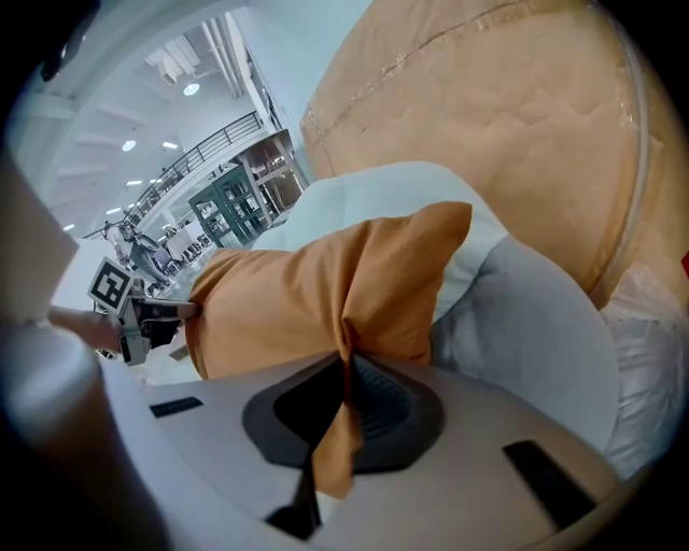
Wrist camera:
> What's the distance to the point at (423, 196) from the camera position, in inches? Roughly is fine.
about 7in
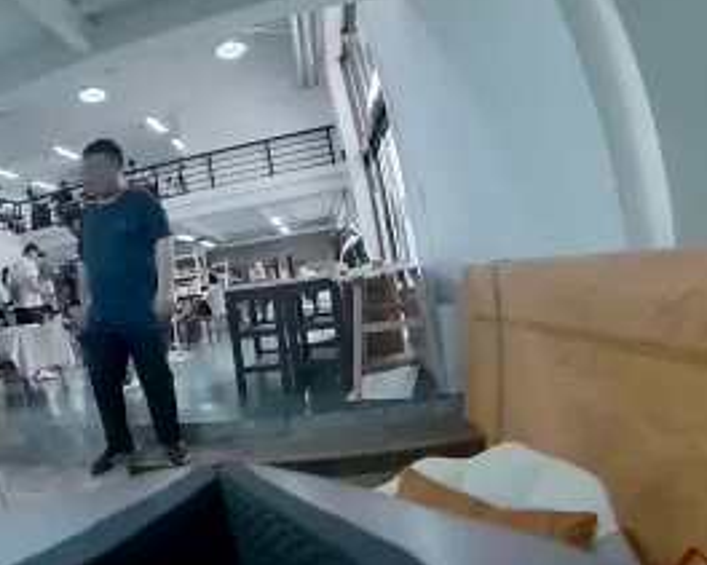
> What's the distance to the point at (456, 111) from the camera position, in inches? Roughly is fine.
about 81in
